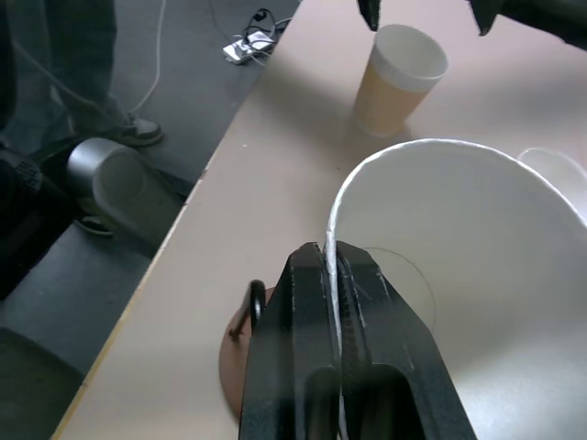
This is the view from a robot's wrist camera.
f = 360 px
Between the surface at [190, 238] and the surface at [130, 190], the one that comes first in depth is the surface at [190, 238].
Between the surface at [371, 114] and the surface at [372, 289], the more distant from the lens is the surface at [371, 114].
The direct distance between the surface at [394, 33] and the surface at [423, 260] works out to 10.6 inches.
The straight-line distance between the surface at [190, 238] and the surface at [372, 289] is 9.2 inches.
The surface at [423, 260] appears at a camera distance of 5.4 inches.
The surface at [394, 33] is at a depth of 12.9 inches.
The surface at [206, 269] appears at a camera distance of 10.7 inches.
